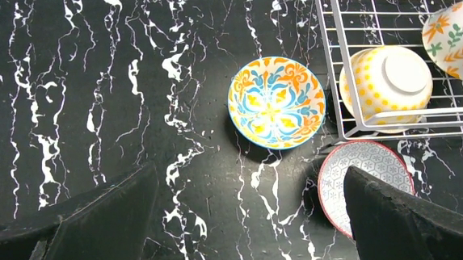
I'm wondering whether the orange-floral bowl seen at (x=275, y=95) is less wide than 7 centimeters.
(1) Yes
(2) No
2
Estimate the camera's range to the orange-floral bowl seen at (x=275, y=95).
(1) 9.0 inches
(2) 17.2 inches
2
